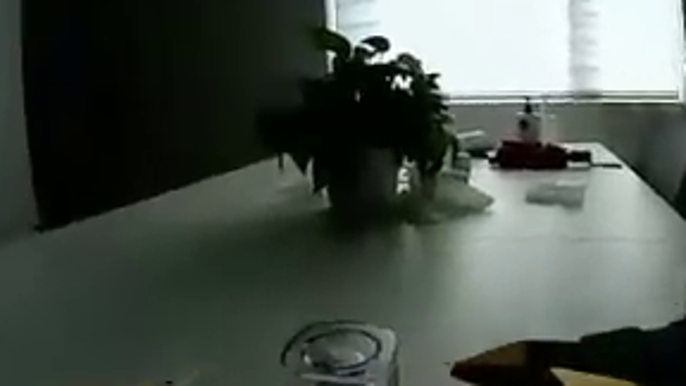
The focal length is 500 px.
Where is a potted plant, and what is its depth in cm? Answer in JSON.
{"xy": [370, 117], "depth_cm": 90.1}
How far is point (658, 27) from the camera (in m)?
2.020
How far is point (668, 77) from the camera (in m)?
2.037
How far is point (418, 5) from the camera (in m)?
2.423
